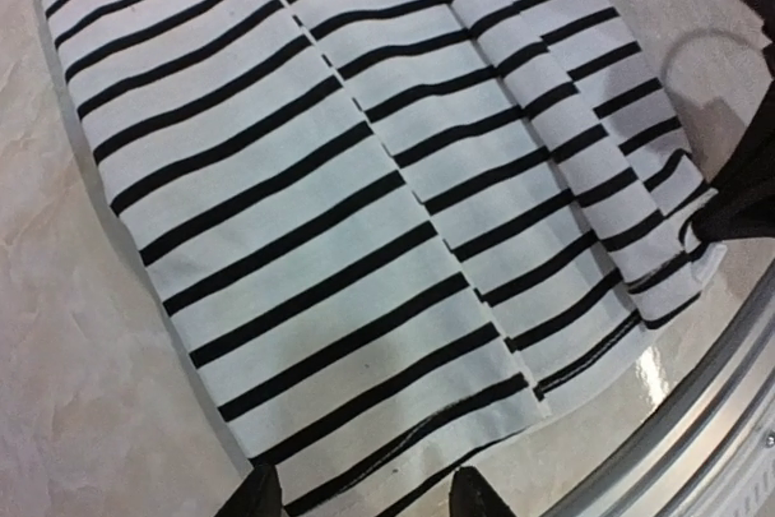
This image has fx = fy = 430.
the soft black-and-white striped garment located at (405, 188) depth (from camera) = 14 centimetres
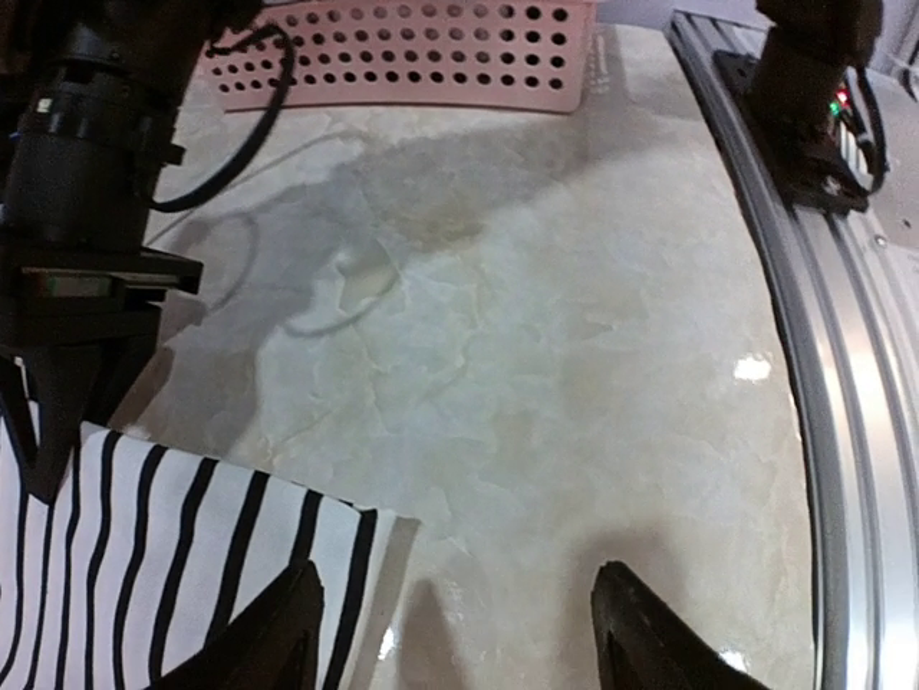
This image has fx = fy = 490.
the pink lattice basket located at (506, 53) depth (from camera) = 26 centimetres
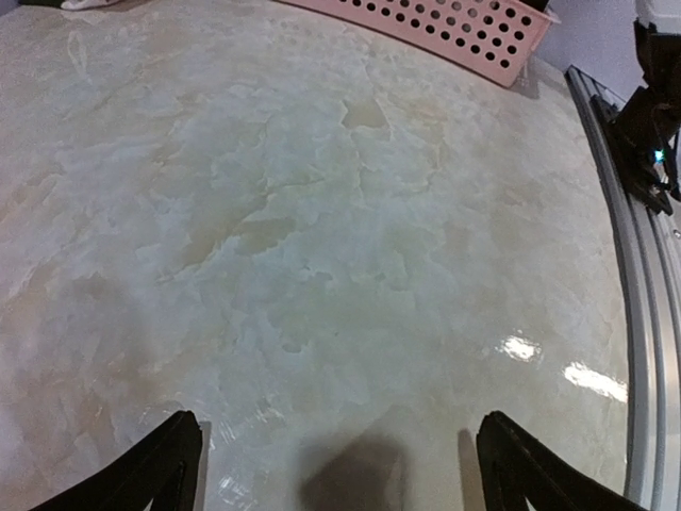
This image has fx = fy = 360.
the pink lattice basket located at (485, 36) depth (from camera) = 26 centimetres
